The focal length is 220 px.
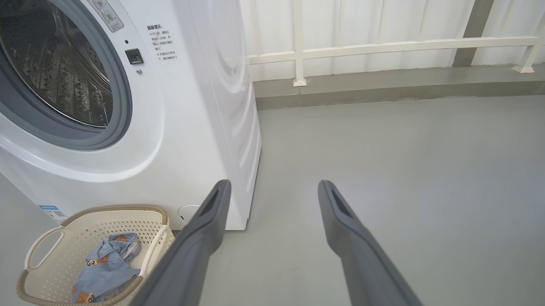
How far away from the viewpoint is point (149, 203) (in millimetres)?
517

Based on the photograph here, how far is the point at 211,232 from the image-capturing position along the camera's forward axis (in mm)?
77

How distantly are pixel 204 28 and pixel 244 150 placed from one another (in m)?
0.305

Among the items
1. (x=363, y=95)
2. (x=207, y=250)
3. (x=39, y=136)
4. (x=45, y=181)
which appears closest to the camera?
(x=207, y=250)

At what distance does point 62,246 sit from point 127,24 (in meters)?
0.517

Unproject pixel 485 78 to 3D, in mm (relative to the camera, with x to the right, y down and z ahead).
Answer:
(984, -347, 1005)

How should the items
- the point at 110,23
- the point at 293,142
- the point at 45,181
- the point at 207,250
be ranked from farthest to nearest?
the point at 293,142 → the point at 45,181 → the point at 110,23 → the point at 207,250

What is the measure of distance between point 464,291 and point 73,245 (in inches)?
33.31

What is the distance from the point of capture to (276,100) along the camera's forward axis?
1111mm

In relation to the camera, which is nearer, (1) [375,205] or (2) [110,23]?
(2) [110,23]

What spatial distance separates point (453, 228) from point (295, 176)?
0.421 m

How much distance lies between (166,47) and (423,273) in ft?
2.031

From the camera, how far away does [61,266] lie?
467 mm

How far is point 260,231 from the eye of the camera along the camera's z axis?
0.580 metres

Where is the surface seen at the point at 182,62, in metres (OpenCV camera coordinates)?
(-0.128, -0.129, 0.312)

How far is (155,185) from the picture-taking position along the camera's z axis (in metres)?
0.476

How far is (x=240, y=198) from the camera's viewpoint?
1.738 ft

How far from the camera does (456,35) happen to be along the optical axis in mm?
978

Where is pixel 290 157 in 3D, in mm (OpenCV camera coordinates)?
(66, 16, 815)

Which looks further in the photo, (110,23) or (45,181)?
(45,181)

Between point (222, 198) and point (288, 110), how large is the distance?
1.074 m

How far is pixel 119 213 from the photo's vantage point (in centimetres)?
52.7

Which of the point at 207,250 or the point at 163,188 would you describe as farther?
the point at 163,188
